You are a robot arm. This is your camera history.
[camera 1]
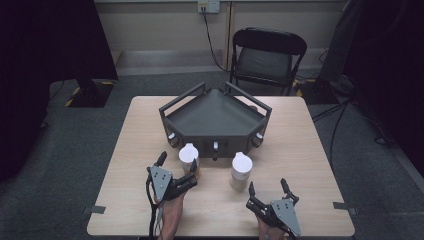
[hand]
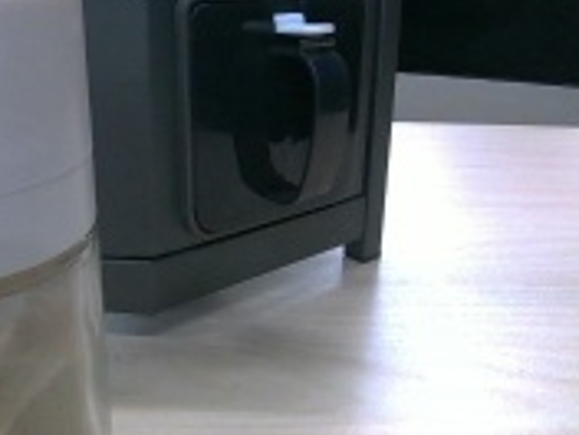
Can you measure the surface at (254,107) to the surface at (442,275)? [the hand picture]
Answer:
About 4.3 inches.
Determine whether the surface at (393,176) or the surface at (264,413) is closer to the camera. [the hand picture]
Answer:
The surface at (264,413).
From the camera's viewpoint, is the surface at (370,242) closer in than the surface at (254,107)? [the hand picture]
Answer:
No.
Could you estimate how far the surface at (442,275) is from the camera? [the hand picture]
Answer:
About 11.0 inches.
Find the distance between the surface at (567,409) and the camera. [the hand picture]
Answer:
About 7.9 inches.
